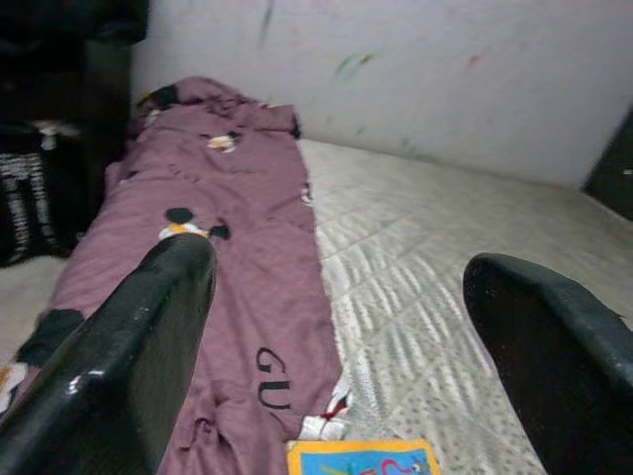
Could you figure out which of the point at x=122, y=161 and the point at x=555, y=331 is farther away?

point at x=122, y=161

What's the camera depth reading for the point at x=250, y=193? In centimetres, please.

90.3

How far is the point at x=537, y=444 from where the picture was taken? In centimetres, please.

7.4

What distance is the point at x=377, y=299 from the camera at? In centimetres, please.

72.8

